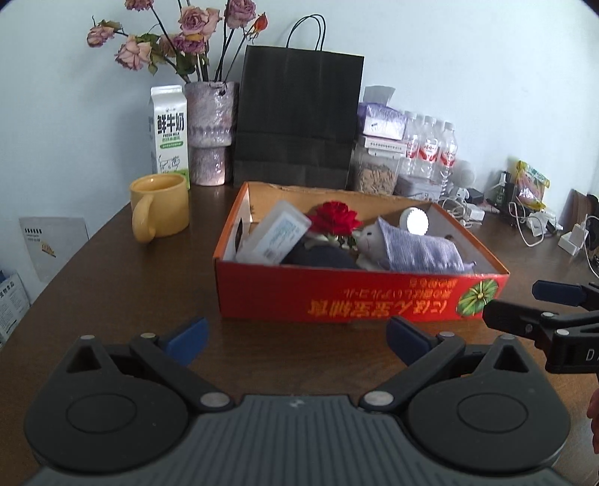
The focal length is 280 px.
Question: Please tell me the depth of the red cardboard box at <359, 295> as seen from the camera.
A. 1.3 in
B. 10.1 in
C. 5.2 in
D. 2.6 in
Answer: B

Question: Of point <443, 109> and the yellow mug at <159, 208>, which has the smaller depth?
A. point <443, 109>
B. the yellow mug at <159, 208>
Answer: B

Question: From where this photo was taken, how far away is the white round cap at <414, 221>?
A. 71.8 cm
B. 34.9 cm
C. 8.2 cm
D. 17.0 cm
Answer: B

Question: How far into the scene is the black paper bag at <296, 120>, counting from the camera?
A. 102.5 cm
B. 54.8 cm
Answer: B

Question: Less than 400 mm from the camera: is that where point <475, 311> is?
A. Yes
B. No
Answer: A

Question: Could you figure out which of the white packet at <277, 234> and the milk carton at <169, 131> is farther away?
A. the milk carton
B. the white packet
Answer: A

